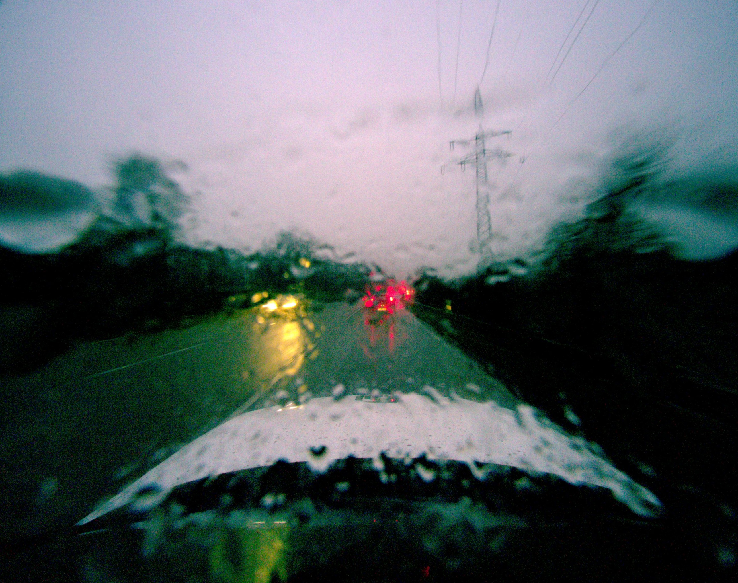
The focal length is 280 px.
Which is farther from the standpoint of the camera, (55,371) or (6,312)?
(6,312)

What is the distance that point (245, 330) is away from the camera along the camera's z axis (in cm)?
1141

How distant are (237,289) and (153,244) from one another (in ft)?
17.7

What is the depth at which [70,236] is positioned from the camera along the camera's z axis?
21.1 meters

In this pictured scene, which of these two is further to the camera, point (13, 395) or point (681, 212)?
point (681, 212)

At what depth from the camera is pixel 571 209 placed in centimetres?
909

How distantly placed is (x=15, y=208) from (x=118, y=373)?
25566mm

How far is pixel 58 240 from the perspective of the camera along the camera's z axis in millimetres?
20478

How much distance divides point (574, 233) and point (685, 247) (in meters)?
2.70

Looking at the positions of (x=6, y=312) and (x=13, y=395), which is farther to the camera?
(x=6, y=312)

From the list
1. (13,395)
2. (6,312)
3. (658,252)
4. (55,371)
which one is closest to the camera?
(13,395)

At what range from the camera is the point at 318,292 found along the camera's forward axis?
37.9m

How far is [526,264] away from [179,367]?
12.4 metres

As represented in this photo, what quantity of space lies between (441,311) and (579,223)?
572 cm

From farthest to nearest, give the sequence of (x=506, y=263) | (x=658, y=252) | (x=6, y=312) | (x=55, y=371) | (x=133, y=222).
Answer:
(x=133, y=222)
(x=506, y=263)
(x=6, y=312)
(x=658, y=252)
(x=55, y=371)

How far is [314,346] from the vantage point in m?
7.88

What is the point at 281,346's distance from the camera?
793cm

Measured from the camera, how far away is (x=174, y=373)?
5347mm

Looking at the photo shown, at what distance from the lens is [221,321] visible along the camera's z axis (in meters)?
16.0

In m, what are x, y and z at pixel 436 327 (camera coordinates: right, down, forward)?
(2.62, 1.55, 11.63)

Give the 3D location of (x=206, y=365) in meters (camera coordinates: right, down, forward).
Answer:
(-3.61, 1.60, 5.95)

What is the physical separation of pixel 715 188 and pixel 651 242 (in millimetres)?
2123

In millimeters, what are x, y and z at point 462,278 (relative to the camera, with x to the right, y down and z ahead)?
(6391, -800, 19966)
